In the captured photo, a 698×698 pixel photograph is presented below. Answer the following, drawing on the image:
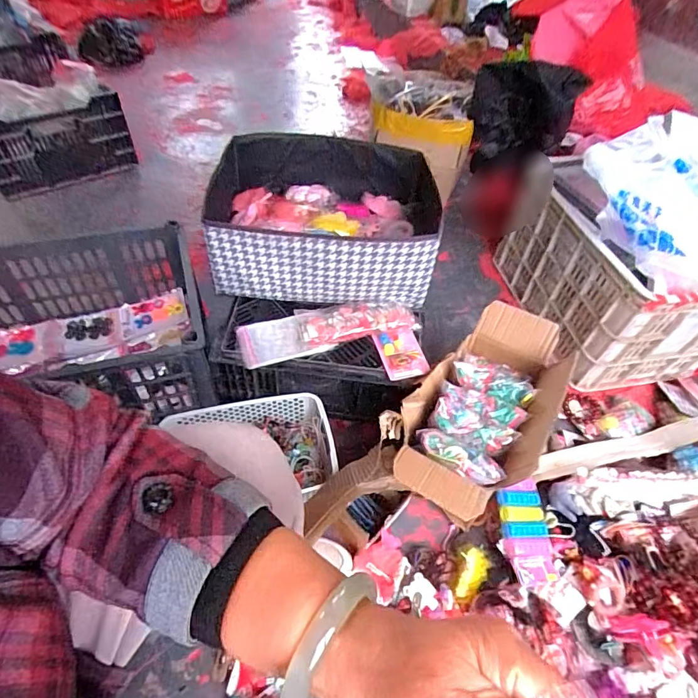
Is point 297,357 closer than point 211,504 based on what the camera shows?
No

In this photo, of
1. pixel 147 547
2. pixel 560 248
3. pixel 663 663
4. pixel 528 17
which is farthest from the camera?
pixel 528 17

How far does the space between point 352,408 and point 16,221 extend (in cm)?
133.5

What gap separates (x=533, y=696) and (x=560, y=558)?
2.245 feet

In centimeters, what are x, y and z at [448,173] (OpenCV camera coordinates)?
(31.1, -54.9, 138.8)

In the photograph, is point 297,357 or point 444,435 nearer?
point 444,435

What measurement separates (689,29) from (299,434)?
2558 millimetres

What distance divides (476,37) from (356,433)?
184.5 centimetres

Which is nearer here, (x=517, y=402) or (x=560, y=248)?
(x=517, y=402)

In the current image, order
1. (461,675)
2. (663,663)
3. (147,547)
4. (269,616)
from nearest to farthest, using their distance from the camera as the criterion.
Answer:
(461,675) < (269,616) < (147,547) < (663,663)

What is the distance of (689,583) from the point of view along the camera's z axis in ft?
2.236

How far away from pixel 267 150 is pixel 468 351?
0.618 metres

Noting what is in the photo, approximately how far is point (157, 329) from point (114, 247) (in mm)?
185

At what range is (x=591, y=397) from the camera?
100.6 centimetres

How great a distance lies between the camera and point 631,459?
84.6 centimetres

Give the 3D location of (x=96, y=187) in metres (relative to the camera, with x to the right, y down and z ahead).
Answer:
(-0.832, -0.532, 1.465)

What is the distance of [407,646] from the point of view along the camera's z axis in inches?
7.86

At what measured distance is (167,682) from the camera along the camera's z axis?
25.36 inches

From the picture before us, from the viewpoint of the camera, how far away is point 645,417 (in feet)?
3.121

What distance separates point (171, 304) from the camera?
0.981 meters

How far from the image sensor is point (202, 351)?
71.5 centimetres

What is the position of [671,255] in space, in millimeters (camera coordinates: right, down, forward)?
(590, -172, 813)

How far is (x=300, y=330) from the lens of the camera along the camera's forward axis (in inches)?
31.80
